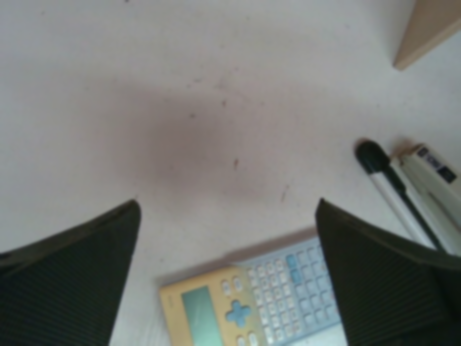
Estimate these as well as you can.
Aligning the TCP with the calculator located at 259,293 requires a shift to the right.
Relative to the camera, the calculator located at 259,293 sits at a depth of 0.242 meters.
